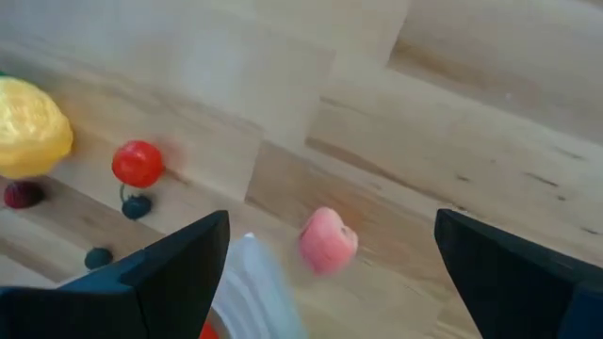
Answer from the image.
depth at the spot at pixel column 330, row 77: 13.8 centimetres
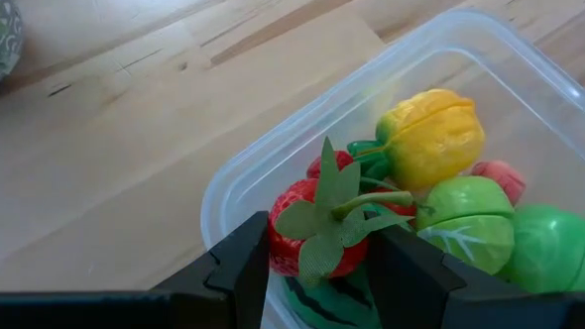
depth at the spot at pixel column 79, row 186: 17.2 centimetres
